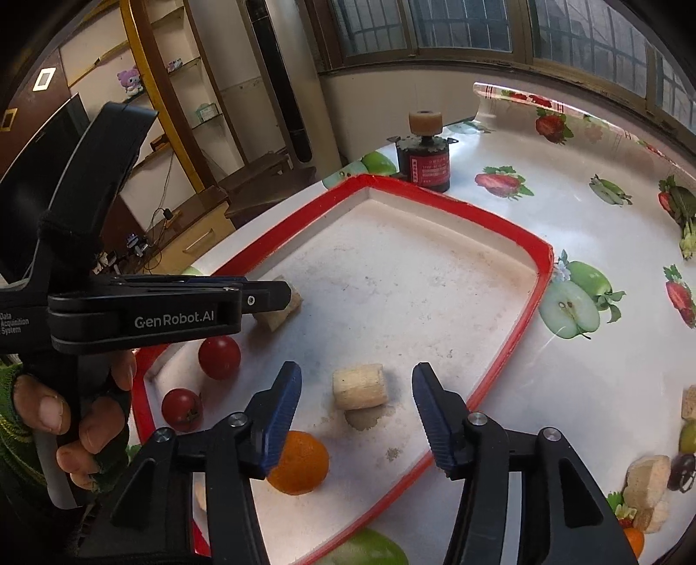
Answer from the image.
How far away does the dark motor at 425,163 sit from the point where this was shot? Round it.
0.24 m
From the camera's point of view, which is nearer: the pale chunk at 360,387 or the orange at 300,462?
The orange
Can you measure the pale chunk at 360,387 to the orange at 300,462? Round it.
0.05 m
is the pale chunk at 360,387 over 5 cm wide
No
